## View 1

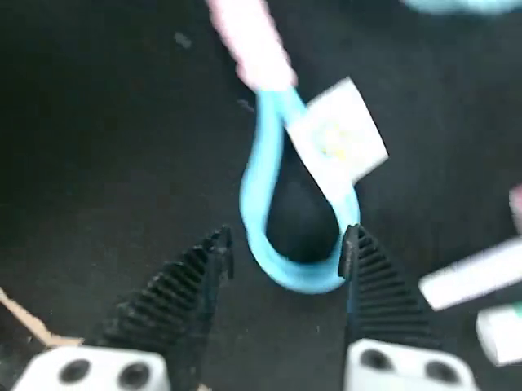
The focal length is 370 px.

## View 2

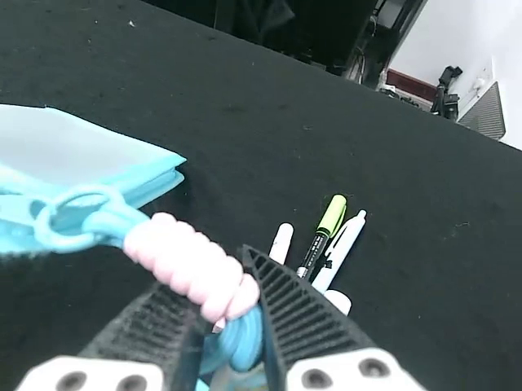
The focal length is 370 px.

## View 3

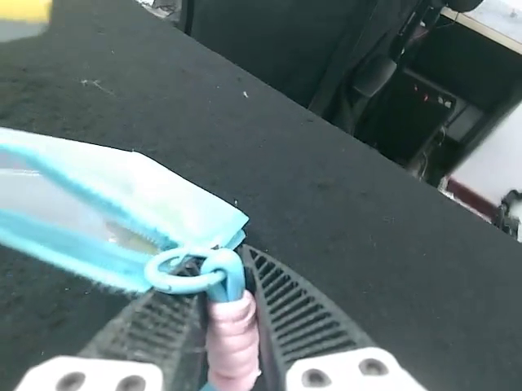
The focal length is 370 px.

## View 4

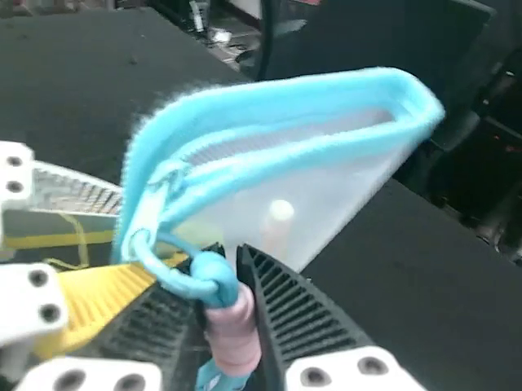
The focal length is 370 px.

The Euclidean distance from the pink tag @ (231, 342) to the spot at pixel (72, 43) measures 500 millimetres.
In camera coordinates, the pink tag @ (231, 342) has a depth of 113 millimetres.
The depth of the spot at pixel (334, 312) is 94 millimetres.
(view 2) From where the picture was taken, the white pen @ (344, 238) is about 296 millimetres away.
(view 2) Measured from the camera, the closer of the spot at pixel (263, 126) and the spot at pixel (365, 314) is the spot at pixel (365, 314).
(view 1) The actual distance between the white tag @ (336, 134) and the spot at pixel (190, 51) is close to 63 millimetres.
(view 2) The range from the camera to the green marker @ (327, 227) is 293 millimetres.
